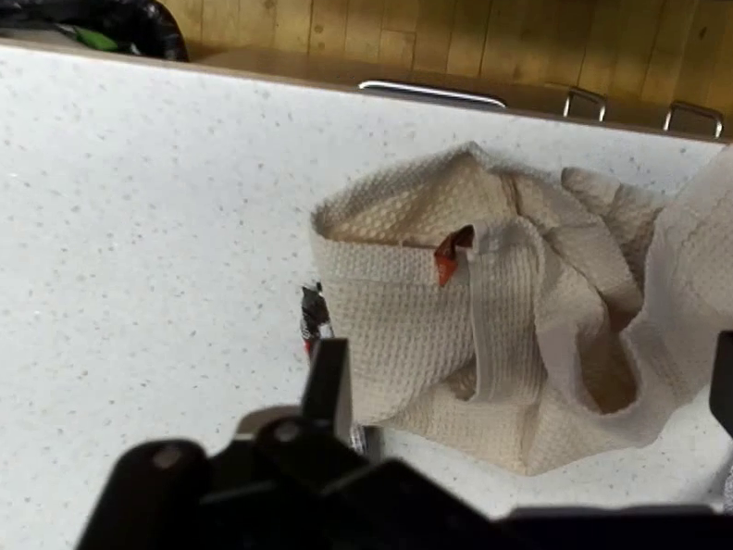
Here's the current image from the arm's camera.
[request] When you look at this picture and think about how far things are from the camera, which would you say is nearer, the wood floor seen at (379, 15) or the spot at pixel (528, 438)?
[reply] the spot at pixel (528, 438)
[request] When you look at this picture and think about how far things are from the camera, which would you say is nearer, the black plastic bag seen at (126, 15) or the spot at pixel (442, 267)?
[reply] the spot at pixel (442, 267)
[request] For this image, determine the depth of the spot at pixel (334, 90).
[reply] about 32.6 cm
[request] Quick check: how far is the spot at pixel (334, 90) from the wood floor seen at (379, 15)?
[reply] about 83.6 cm
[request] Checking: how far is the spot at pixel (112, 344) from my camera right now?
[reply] about 37.2 cm
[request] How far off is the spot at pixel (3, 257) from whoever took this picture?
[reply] about 35.4 cm
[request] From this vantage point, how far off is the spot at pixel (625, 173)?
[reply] about 34.1 cm
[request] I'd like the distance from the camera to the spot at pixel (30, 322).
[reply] about 36.8 cm
